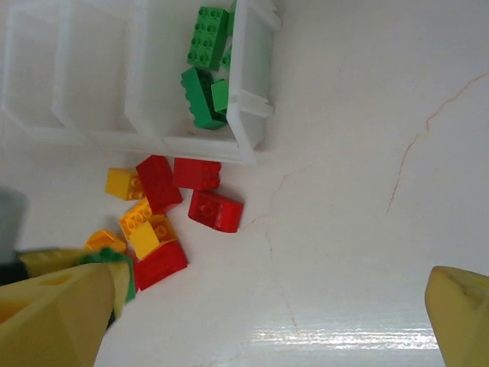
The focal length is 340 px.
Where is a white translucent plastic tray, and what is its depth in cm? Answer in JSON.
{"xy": [96, 51], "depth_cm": 41.3}
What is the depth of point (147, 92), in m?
0.34
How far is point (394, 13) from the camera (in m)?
0.30
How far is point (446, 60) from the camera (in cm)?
28.2
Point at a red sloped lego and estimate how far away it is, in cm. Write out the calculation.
Pixel: (153, 171)
Opposite edges: (148, 157), (168, 210)
Apparent size = sqrt((168 - 148)^2 + (210 - 157)^2) = 57 px
Actual size ≈ 6.6 cm
Depth = focal length * actual size / apparent size = 340 * 6.6 / 57 = 39.4 cm
